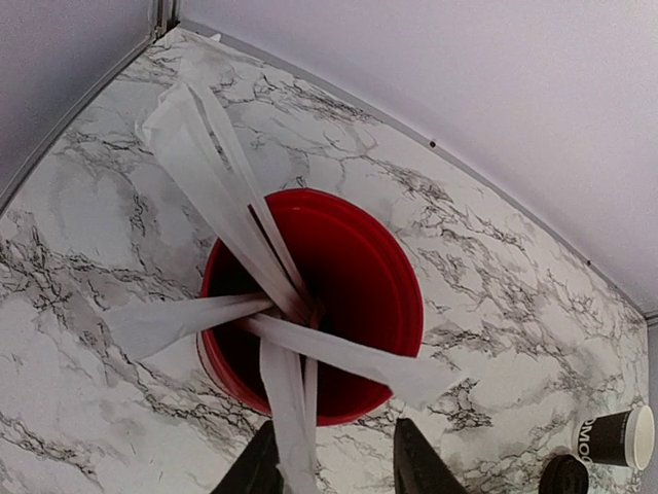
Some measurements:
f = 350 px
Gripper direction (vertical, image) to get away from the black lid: up.
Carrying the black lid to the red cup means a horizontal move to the left in the frame.
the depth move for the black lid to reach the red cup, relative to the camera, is closer
